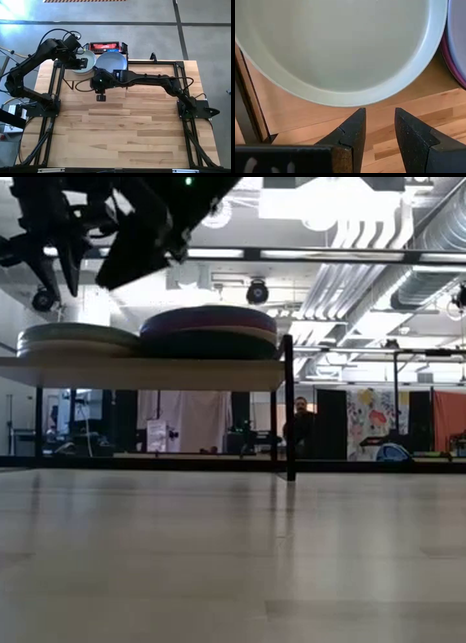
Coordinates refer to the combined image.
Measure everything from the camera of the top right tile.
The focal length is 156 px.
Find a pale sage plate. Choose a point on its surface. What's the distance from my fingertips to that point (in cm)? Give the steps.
Where the fingertips would meet: pixel (382, 115), depth: about 11.0 cm
Pale sage plate: pixel (334, 44), depth: about 16.2 cm
Ahead = object depth - fingertip depth = 16.2 - 11.0 = 5.2 cm
Right of the fingertips: about -4.5 cm
Down from the fingertips: about -6.5 cm
Total distance = sqrt(ahead^2 + right^2 + down^2) = sqrt(5.2^2 + (-4.5)^2 + (-6.5)^2) = 9.5 cm
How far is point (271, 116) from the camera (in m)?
0.173
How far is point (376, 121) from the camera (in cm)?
36.7
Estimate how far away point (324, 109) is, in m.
0.186
